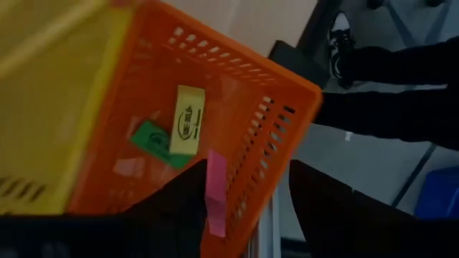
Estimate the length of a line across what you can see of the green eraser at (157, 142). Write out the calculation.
Actual size ~ 4.7 cm
Edges: (138, 128), (185, 163)
Size in the image = sqrt((185 - 138)**2 + (163 - 128)**2) = 59 px
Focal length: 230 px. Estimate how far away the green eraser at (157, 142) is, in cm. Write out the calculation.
Depth = focal length * actual size / size in the image = 230 * 4.7 / 59 = 18.3 cm
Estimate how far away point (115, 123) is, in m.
0.166
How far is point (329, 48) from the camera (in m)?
1.123
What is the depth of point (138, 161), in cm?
18.3
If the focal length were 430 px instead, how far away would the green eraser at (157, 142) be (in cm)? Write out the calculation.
Depth = focal length * actual size / size in the image = 430 * 4.7 / 59 = 34.3 cm
